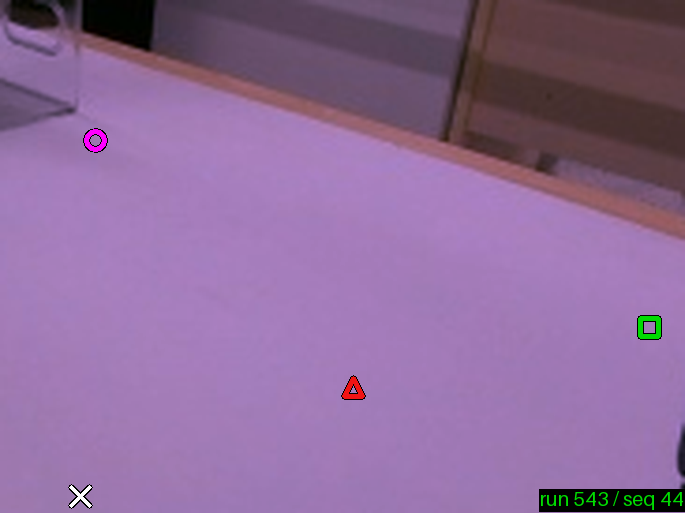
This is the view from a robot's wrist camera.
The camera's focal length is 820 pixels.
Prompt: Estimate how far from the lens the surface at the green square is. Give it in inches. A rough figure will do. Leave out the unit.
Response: 13

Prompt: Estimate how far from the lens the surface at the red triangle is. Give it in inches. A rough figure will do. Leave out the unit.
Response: 11

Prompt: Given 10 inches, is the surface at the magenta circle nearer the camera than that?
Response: Nope.

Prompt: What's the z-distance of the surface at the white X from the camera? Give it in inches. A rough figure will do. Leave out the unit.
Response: 8

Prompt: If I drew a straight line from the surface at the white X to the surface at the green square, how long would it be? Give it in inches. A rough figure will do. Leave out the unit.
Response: 9

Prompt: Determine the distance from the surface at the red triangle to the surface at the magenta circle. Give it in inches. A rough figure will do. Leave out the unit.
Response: 9

